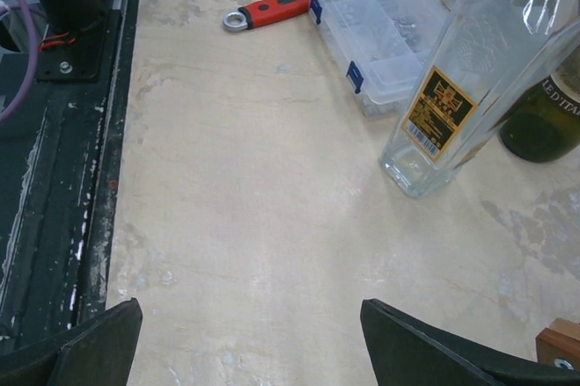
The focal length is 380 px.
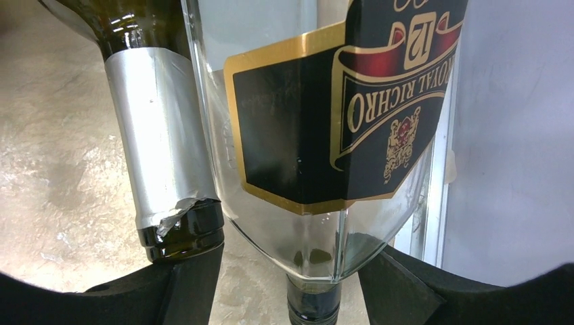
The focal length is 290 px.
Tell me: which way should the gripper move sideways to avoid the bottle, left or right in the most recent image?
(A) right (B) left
A
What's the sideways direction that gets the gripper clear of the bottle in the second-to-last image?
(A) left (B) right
A
